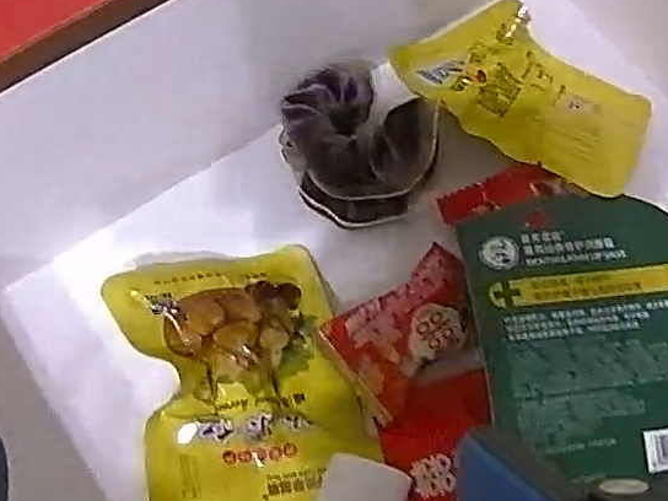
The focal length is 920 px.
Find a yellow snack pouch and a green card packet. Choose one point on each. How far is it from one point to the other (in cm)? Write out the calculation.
Yellow snack pouch: at (240, 447), depth ≈ 29.6 cm
Green card packet: at (588, 292), depth ≈ 29.2 cm
Difference across the image ≈ 12.8 cm
Depth difference = 29.6 − 29.2 = 0.4 cm
Straight-line distance = √(difference across the image² + depth difference²) = √(12.8² + 0.4²) = 12.8 cm
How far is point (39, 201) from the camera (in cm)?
31.3
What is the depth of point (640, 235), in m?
0.302
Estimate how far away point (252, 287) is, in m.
0.326
